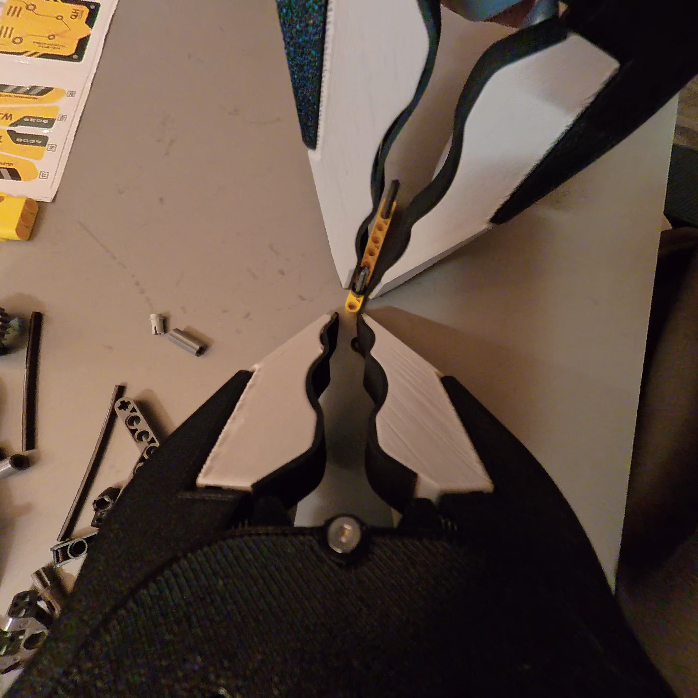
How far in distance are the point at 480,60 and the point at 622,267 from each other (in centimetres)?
16.4

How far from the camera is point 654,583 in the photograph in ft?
0.400

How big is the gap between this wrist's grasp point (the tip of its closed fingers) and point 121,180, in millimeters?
151

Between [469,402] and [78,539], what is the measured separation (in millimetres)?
160

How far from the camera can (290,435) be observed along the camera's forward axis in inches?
2.96

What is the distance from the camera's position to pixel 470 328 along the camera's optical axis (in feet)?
0.519

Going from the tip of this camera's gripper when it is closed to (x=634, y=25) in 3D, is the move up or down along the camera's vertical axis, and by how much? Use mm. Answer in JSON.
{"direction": "up", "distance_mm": 50}

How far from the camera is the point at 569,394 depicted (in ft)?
0.503

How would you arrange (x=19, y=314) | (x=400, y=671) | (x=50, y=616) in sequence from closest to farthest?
1. (x=400, y=671)
2. (x=50, y=616)
3. (x=19, y=314)

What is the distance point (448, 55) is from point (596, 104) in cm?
19.6

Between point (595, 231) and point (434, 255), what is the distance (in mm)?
139

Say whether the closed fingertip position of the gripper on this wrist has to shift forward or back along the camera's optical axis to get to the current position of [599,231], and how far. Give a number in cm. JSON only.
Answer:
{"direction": "forward", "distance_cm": 2.5}

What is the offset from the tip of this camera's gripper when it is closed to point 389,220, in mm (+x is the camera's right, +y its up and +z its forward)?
(23, 58, 11)

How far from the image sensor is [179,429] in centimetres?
7.6

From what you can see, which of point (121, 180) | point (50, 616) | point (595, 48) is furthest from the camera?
point (121, 180)

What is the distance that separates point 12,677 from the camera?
0.107 meters

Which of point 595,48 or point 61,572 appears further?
point 61,572

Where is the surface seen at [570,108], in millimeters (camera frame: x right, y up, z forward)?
(53, 57, 70)

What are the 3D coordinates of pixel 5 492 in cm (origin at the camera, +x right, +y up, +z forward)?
(-14.8, -6.2, 12.6)

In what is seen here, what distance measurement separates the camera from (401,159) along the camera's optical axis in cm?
18.0

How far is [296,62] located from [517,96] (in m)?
0.055

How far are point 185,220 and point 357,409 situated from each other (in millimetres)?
139

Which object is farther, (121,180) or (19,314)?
(121,180)

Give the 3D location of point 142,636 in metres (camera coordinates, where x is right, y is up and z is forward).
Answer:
(-0.029, -0.040, 0.041)

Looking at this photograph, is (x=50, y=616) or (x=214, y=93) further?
(x=214, y=93)

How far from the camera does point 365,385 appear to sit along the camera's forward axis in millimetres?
114

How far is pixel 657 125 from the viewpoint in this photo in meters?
0.199
